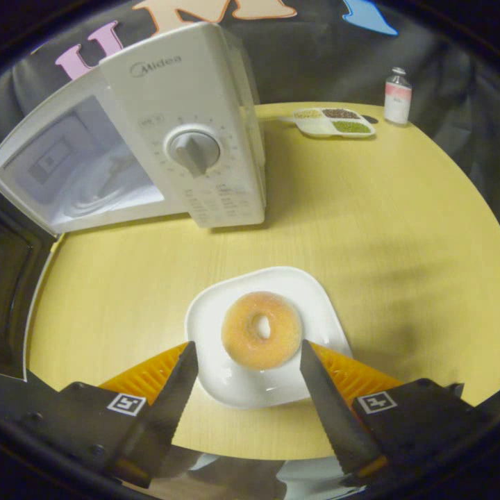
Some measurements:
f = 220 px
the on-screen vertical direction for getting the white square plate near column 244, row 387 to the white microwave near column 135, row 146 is up
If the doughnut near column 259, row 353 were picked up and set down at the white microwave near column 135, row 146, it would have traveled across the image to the left.
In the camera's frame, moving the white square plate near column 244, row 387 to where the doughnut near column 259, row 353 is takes 1.3 cm to the right, 4.4 cm up and 0.3 cm back.
